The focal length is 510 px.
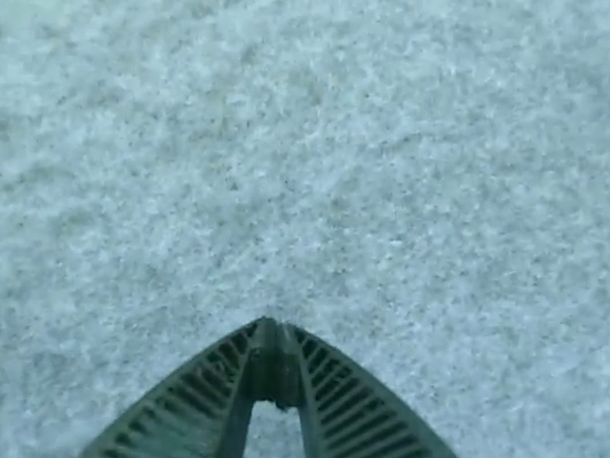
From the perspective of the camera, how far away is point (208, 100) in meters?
0.159

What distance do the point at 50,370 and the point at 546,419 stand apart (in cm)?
13.3

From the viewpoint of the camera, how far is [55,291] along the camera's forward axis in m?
0.145

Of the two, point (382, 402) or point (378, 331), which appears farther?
point (378, 331)

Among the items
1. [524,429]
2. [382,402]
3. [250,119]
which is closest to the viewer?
[382,402]

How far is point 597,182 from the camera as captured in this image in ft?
0.495

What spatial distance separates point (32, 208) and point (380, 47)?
0.377 ft

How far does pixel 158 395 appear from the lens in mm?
96

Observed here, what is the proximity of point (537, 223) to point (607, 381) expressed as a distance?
0.046m

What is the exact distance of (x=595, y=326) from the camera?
14.2 centimetres

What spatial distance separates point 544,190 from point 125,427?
12.7 cm

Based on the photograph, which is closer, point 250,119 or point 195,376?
point 195,376

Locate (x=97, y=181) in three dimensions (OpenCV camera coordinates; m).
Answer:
(-0.061, -0.014, 0.153)

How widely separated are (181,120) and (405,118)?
0.068m

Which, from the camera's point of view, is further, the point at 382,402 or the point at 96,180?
the point at 96,180

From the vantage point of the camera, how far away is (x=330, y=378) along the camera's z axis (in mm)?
104

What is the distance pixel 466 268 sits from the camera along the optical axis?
146mm

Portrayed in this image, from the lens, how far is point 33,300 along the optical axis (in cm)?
14.5

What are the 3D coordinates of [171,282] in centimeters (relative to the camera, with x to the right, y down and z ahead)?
(-3.8, 1.5, 14.6)

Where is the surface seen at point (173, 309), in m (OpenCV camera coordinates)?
(-0.037, 0.022, 0.144)

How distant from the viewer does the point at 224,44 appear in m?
0.163

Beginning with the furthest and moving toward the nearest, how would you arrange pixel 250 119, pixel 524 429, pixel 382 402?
pixel 250 119 → pixel 524 429 → pixel 382 402

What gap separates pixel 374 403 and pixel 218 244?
0.229 ft
